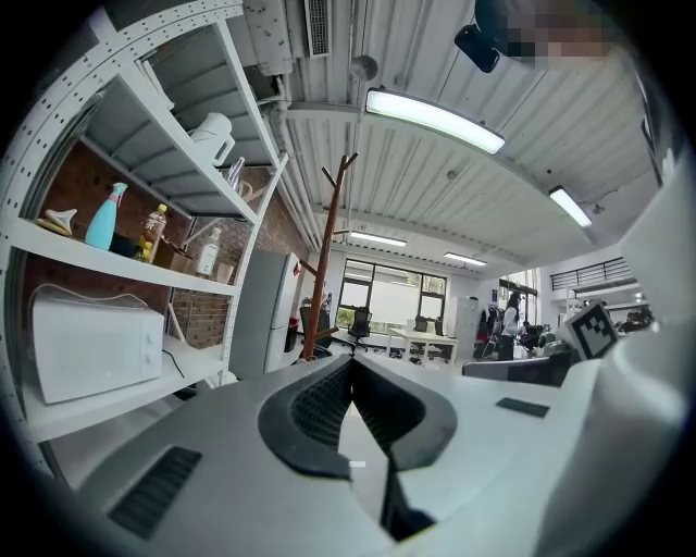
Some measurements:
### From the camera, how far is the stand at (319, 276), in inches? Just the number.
22.0

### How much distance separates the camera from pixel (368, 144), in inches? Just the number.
64.2

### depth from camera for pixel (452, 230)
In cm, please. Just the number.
298.4

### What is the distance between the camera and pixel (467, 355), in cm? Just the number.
398.6

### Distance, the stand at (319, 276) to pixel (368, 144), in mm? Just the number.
1930

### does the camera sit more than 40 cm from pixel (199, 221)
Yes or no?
Yes.

